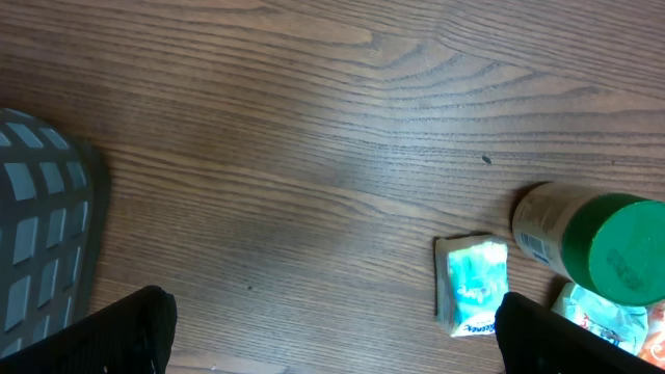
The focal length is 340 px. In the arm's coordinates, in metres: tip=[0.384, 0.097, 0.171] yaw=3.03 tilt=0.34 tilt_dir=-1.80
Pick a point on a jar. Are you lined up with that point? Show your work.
Jar: pixel (589, 230)
Spot straight below the gripper: (323, 204)
Error right in the image: about 0.157 m
Error up in the image: about -0.003 m
Image right, in the arm's axes = (cos(yaw), sin(yaw)) = (cos(3.03), sin(3.03)) = (-0.994, 0.111)
Image up, in the arm's axes = (-sin(yaw), cos(yaw)) = (-0.111, -0.994)
Move = error right * image right + error up * image up = 0.157 * (-0.994, 0.111) + (-0.003) * (-0.111, -0.994) = (-0.156, 0.020) m
New position = tip + move = (0.384, 0.097) + (-0.156, 0.020) = (0.228, 0.117) m
Length of the move = sqrt((-0.156)^2 + 0.020^2) = 0.157 m
Lined up (within 0.02 m)? 0.157 >= 0.02, so no
